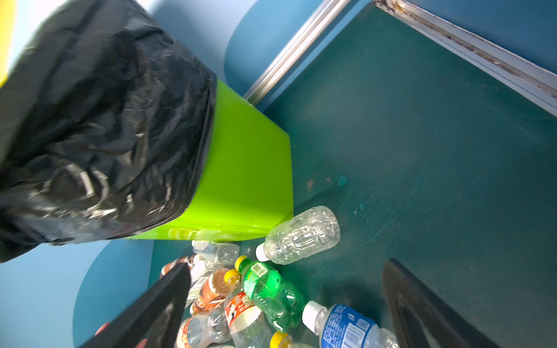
jaw tip to the green bottle distance: 27.3 centimeters
jaw tip to the bin at (x=242, y=201) distance: 23.5 centimeters
